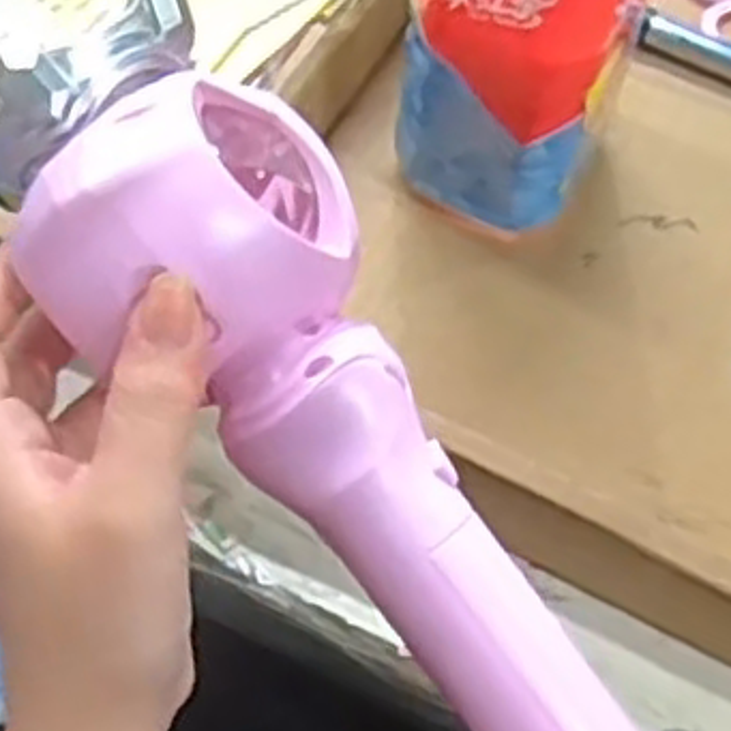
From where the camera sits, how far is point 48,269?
317mm

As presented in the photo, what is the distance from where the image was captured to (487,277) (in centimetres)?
53.1

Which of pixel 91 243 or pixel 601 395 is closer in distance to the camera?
pixel 91 243

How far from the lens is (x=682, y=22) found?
589 mm

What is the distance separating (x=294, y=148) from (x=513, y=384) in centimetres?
19.6

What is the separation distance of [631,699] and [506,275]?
0.178 metres

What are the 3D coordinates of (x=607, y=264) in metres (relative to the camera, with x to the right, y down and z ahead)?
(0.100, -0.041, 0.531)

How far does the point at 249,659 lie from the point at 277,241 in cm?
25.2

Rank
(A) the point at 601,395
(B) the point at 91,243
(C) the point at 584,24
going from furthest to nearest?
1. (A) the point at 601,395
2. (C) the point at 584,24
3. (B) the point at 91,243

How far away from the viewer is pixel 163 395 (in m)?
0.306

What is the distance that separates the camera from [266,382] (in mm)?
336

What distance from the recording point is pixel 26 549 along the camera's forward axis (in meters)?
0.306

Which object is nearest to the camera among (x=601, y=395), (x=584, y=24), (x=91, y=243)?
(x=91, y=243)

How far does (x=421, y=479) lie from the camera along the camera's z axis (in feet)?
1.134

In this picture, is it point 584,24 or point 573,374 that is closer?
point 584,24

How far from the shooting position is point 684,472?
48.8cm

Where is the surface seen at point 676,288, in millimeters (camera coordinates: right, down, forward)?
(127, -31, 527)

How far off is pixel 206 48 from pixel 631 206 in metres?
0.189

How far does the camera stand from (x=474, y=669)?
1.122 ft

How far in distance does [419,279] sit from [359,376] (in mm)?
195

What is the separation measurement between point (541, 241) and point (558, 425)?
85mm

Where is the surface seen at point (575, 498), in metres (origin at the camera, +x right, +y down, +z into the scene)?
(0.070, 0.044, 0.424)

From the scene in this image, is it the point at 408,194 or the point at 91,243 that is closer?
the point at 91,243
